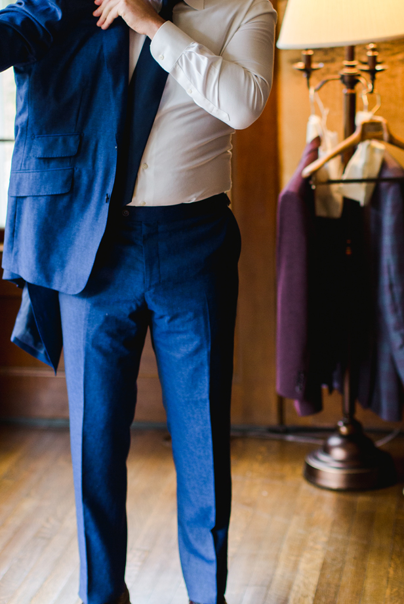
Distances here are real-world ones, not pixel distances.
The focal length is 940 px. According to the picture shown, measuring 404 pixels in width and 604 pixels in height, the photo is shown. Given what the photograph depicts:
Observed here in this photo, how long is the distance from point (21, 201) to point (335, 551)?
1337 mm

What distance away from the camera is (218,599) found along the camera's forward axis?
2.23 metres

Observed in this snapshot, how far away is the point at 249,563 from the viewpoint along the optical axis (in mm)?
2603

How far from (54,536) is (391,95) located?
71.0 inches

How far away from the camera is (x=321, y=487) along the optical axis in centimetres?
304

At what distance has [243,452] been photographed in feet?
10.8

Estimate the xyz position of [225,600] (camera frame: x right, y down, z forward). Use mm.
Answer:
(55, 711, 2297)

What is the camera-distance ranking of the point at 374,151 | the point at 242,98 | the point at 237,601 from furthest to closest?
1. the point at 374,151
2. the point at 237,601
3. the point at 242,98

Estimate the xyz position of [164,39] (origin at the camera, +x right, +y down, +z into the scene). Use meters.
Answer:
(-0.07, -0.52, 1.85)

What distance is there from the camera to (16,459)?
10.6ft

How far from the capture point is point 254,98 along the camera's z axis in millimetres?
1886

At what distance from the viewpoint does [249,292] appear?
3359 mm

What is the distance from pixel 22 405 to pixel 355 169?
5.00 ft

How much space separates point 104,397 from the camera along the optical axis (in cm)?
212

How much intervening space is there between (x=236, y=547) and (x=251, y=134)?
1.38 m

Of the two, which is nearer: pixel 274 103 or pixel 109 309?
pixel 109 309

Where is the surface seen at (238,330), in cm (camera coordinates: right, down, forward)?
(13, 10, 339)

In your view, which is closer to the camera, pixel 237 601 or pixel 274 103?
pixel 237 601

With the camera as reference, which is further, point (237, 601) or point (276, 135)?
point (276, 135)

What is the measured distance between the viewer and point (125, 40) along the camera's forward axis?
1.95 m

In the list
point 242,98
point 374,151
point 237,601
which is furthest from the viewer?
point 374,151

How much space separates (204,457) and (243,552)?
617 mm

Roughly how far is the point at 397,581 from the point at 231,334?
86 centimetres
